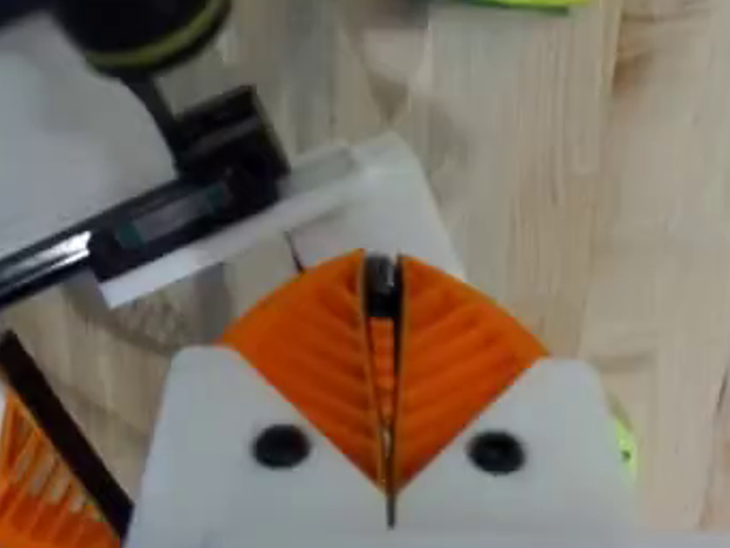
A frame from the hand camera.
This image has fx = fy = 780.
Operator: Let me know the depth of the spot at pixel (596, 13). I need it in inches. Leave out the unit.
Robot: 14.4
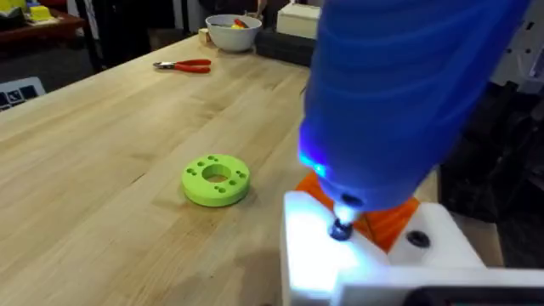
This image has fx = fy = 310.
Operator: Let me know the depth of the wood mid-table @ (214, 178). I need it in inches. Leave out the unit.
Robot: 16.4
